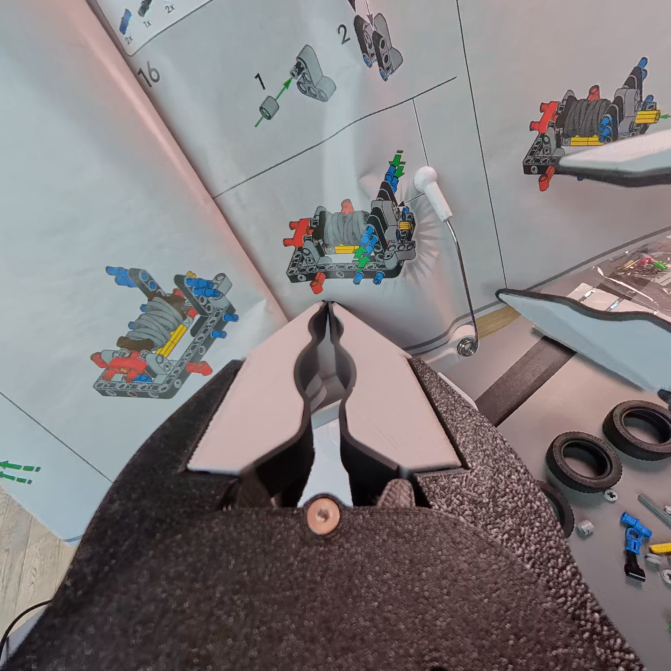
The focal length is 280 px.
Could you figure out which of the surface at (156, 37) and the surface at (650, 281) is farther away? The surface at (650, 281)
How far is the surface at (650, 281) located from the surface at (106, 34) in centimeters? 46.3 cm
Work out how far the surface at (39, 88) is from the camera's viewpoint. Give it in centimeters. 9.1 cm
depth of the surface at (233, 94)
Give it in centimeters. 11.2 cm
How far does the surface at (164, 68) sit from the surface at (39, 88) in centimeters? 4.1 cm
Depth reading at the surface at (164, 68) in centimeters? 10.8 cm
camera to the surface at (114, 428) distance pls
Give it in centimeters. 12.0 cm
